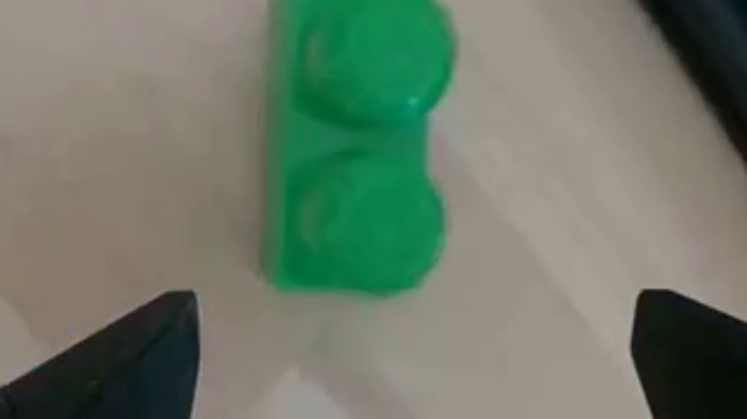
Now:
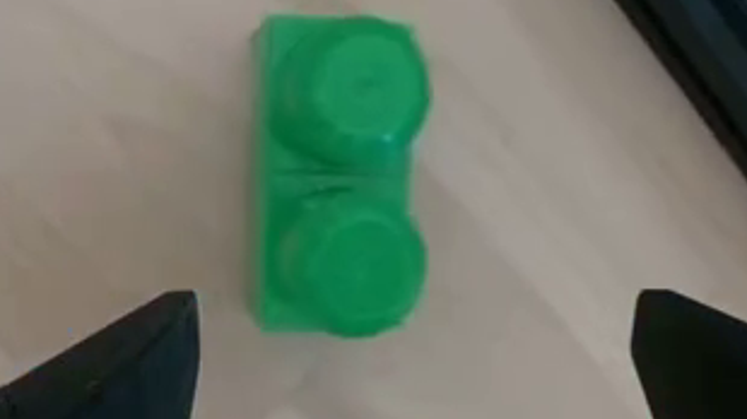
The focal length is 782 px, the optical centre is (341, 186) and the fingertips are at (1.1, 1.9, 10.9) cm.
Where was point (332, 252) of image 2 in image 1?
[352, 214]
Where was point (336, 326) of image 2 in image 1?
[351, 287]
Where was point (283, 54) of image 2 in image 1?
[306, 17]
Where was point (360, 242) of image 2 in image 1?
[380, 204]
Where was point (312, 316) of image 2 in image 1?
[328, 276]
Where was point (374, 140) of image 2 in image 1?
[399, 105]
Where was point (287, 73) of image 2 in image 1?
[312, 37]
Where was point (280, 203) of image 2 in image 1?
[298, 165]
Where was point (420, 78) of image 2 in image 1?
[446, 46]
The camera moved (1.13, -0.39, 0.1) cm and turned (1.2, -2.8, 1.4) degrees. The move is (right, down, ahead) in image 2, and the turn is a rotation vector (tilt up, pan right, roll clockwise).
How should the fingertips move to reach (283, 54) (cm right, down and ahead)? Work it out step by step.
Match in image 1: (306, 17)
Lens distortion: small
Without the rotation = (306, 17) rotated by (-1.2, 2.8, -1.4) degrees = (340, 35)
Disparity in x = 340 - 283 = 57 px
Pixels from centre = 340 - 341 = -1 px
Depth = (focal length * move right - pixels from centre * move ahead) / disparity = (782 * 1.13 - (-1) * 0.1) / 57 = (883.66 - (-0.1)) / 57 = 883.76 / 57 = 15.5 cm
Right of the camera = (x - centre x) * depth / focal length = (283 - 341) * 15.5 / 782 = -1.1 cm
Down from the camera = (y - centre y) * depth / focal length = (54 - 186) * 15.5 / 782 = -2.6 cm
Offset = (right, down, depth) - fingertips = (-1.1, -2.6, 15.5) - (1.1, 1.9, 10.9) = (-2.2, -4.5, 4.6) cm
If I closed now, would that point be between the fingertips? no
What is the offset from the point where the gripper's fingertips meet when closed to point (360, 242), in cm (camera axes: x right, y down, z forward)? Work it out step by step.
Match in image 1: (380, 204)
Lens distortion: small
Without the rotation = (380, 204) rotated by (-1.2, 2.8, -1.4) degrees = (419, 219)
Disparity in x = 419 - 360 = 59 px
Pixels from centre = 419 - 341 = 78 px
Depth = (focal length * move right - pixels from centre * move ahead) / disparity = (782 * 1.13 - 78 * 0.1) / 59 = (883.66 - 7.8) / 59 = 875.86 / 59 = 14.8 cm
Right of the camera = (x - centre x) * depth / focal length = (360 - 341) * 14.8 / 782 = 0.4 cm
Down from the camera = (y - centre y) * depth / focal length = (242 - 186) * 14.8 / 782 = 1.1 cm
Offset = (right, down, depth) - fingertips = (0.4, 1.1, 14.8) - (1.1, 1.9, 10.9) = (-0.7, -0.8, 3.9) cm
If I closed now, would that point be between the fingertips? no
